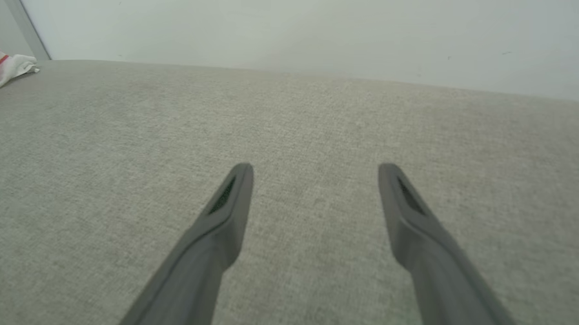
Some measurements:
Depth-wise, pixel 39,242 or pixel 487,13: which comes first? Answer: Pixel 39,242
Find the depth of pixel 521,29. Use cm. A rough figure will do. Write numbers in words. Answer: Thirty-seven centimetres
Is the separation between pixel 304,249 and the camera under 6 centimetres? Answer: No
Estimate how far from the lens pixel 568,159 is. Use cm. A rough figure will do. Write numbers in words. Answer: Sixteen centimetres
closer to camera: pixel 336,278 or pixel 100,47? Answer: Pixel 336,278
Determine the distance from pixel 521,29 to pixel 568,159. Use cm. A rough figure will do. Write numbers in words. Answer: Thirty centimetres
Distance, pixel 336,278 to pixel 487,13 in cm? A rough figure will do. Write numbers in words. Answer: Forty-two centimetres
